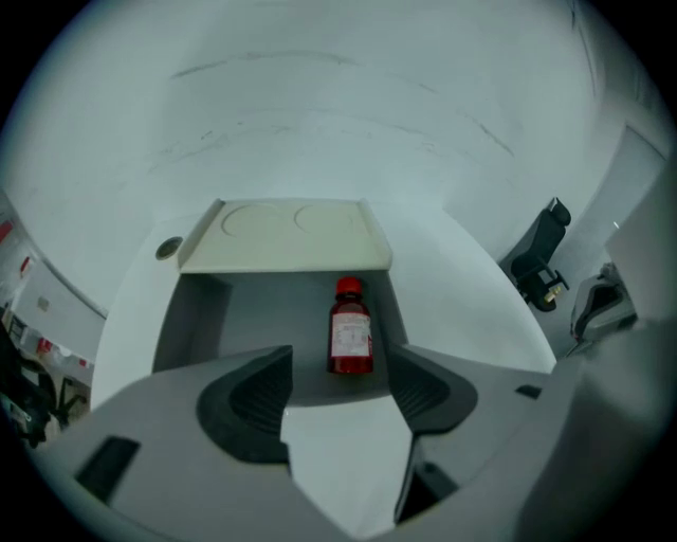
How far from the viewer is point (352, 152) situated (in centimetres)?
29.9

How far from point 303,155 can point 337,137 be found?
0.080m

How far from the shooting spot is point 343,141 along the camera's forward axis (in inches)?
10.83

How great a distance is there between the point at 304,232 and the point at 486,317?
1.106ft

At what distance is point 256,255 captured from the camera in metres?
0.149

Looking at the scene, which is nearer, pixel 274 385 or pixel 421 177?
pixel 274 385

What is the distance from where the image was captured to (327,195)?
36.3cm

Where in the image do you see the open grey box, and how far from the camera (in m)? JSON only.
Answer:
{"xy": [201, 317], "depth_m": 0.142}

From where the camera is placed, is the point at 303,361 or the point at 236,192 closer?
the point at 303,361

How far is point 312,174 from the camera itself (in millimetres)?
314

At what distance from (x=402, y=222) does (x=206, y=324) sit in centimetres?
42.1

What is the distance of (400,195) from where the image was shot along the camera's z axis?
0.416 metres

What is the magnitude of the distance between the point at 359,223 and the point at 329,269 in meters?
0.087

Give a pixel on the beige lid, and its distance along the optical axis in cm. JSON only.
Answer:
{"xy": [285, 235], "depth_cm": 17.2}

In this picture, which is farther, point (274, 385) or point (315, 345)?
point (315, 345)

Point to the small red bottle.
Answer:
(350,328)

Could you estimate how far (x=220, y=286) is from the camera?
177mm

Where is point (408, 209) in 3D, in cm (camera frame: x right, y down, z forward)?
(19.9, -18.0, 43.0)

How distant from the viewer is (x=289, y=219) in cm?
19.1

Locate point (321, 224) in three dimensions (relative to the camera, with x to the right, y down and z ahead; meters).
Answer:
(-0.025, -0.056, 0.192)
